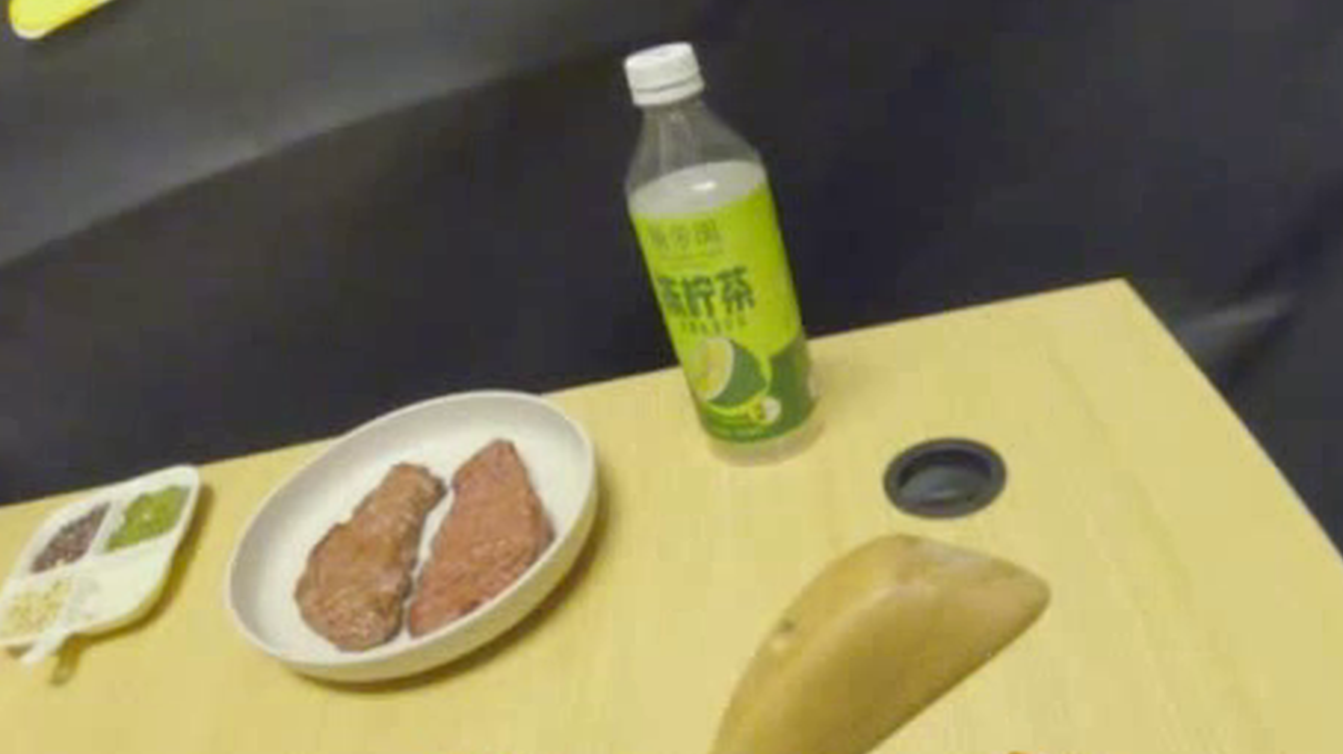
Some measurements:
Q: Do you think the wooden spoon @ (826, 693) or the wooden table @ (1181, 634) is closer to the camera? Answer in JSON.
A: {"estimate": "wooden spoon"}
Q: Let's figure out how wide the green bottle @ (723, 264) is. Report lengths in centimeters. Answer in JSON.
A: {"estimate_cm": 6.1}
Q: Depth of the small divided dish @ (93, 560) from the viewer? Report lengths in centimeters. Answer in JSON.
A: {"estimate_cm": 50.3}
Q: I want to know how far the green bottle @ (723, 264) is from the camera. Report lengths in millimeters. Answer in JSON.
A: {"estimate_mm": 389}
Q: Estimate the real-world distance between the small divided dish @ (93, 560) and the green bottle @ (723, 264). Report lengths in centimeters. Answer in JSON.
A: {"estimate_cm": 45.1}
